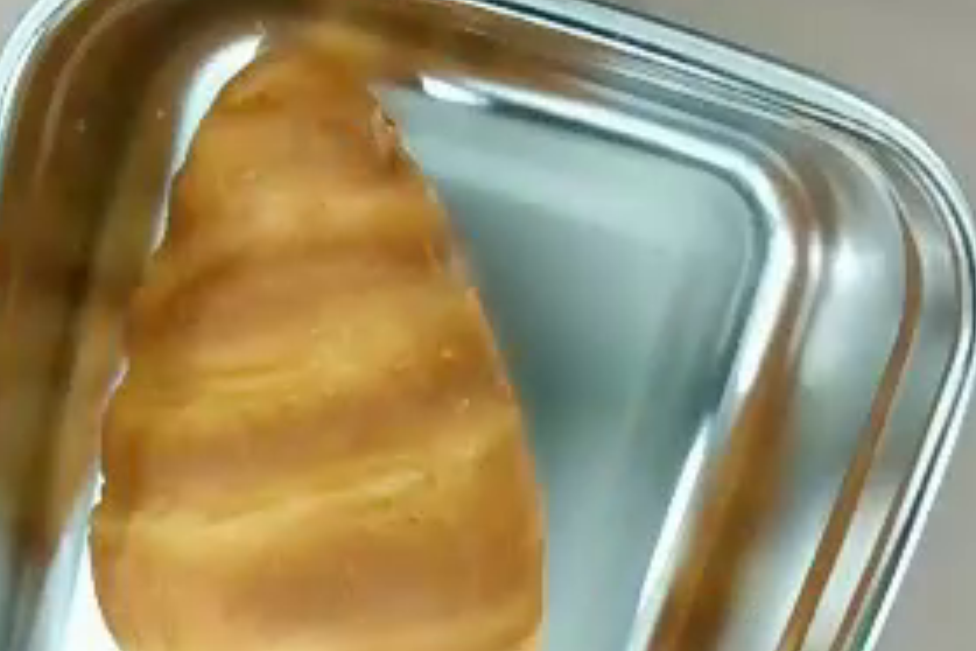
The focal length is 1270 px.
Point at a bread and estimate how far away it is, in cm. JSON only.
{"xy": [316, 502], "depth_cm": 16.9}
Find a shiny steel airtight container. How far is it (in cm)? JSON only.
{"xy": [837, 323], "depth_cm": 17.8}
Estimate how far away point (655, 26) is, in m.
0.14
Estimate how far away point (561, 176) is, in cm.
19.4
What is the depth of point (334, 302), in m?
0.17
